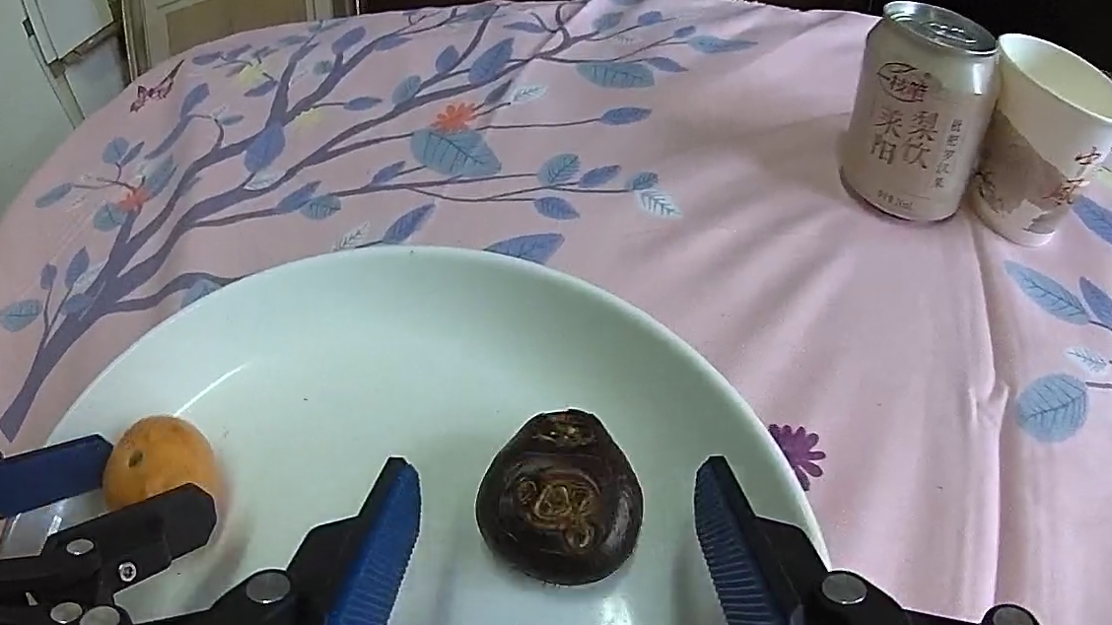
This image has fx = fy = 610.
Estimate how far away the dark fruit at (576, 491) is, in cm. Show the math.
Real size ≈ 4.2 cm
Endpoints: (507, 561), (620, 448)
Size in pixels = sqrt((620 - 507)^2 + (561 - 448)^2) = 160 px
Distance = focal length * real size / size in pixels = 610 * 4.2 / 160 = 16.0 cm
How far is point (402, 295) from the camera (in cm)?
20.4
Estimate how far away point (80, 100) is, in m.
1.006
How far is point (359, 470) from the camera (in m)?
0.183
